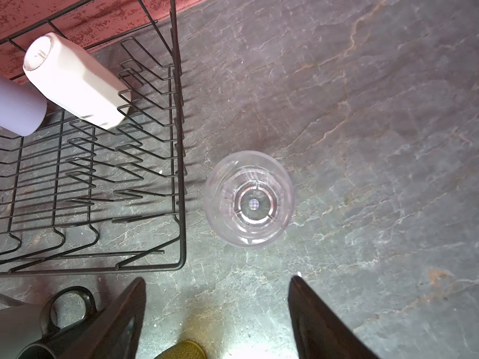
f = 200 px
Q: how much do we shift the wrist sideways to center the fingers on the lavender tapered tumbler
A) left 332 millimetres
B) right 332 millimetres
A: A
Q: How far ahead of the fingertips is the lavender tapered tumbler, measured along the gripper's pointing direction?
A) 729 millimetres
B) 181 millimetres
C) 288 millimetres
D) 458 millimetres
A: C
